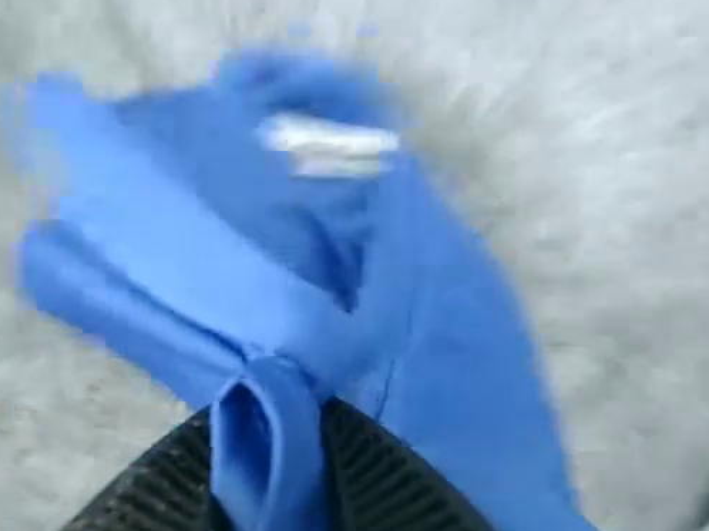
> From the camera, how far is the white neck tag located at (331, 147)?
16.1 centimeters.
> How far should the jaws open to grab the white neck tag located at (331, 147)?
1.4 centimeters.
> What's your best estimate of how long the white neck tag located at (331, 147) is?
3.0 centimeters.
